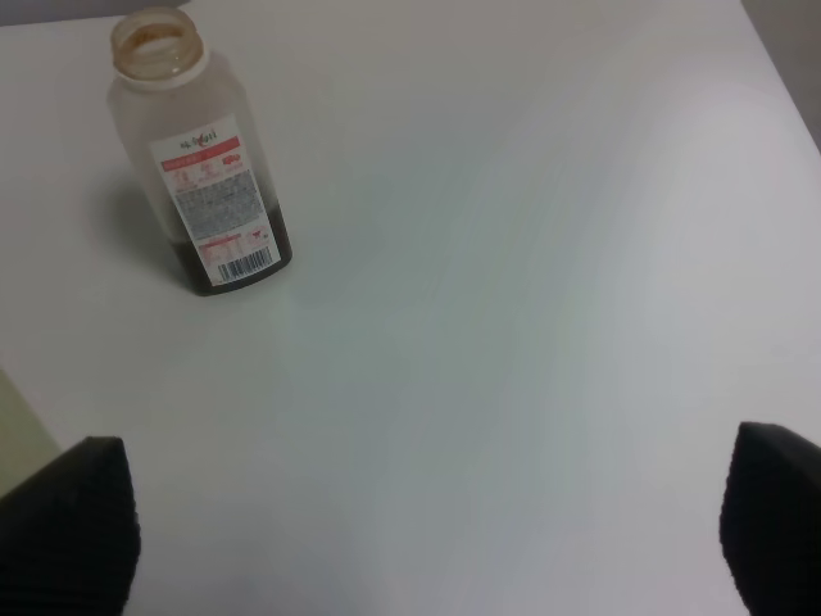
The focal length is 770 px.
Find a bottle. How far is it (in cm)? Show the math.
Location: (177, 102)
Opposite edges: (135, 167), (254, 128)
Apparent size = sqrt((254 - 135)**2 + (167 - 128)**2) = 125 px
True size ~ 5.9 cm
Distance from the camera = focal length * true size / apparent size = 770 * 5.9 / 125 = 36.3 cm
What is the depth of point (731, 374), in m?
0.394
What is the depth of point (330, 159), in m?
0.501
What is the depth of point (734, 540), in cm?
11.0
